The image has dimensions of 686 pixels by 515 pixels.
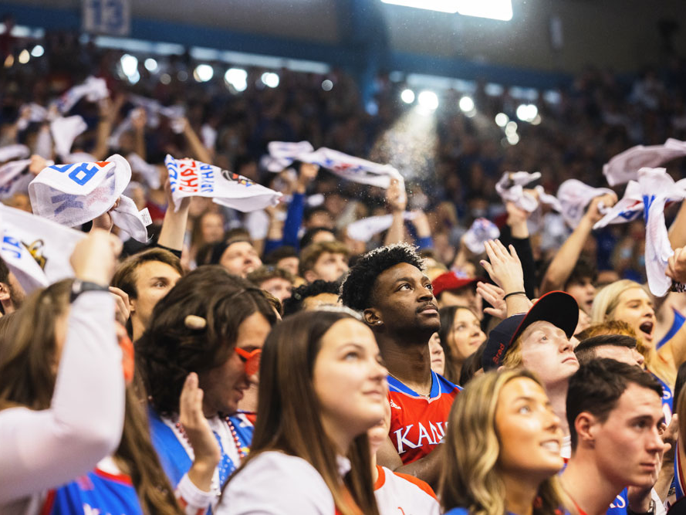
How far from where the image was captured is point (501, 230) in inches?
196

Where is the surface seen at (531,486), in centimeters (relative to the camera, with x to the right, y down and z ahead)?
(45, 55, 210)

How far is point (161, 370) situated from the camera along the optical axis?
226cm

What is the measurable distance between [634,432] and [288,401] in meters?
1.05

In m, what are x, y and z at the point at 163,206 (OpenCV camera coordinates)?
(-1.28, -0.36, 6.29)

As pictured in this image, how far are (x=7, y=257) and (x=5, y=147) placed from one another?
4.65 meters

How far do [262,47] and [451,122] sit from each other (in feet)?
9.19

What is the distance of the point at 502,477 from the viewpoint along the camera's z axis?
2.09 meters

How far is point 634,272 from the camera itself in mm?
7370

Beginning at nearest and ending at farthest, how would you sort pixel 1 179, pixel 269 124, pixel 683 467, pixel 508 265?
pixel 683 467, pixel 508 265, pixel 1 179, pixel 269 124

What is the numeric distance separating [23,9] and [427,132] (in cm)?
528

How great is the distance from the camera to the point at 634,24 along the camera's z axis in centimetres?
1520

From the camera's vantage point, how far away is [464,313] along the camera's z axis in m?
4.23

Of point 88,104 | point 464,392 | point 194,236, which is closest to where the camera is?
point 464,392

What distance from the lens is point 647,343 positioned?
4.14m

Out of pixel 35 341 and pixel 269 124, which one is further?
pixel 269 124

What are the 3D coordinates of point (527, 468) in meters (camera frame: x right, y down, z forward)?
(0.43, 0.49, 2.06)

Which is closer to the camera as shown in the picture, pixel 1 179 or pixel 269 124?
pixel 1 179

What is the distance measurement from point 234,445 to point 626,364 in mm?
1149

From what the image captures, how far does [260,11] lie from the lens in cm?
1262

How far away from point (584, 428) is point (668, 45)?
14.1 metres

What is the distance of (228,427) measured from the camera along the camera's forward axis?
2378 mm

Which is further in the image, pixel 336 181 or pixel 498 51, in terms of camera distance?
pixel 498 51
